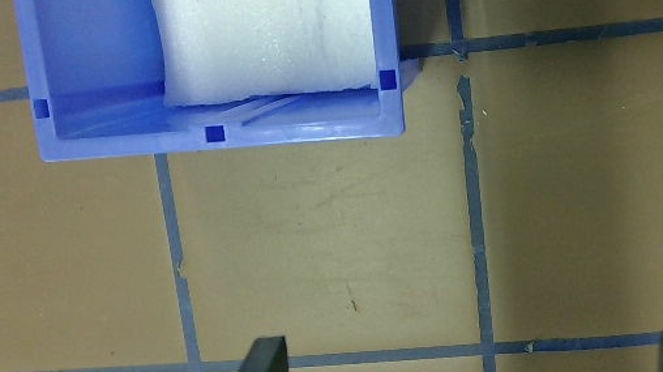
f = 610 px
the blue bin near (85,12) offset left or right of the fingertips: 0.21 meters to the left.
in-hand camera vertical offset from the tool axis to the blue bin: 0.11 meters up.
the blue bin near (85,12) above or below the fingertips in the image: Above.
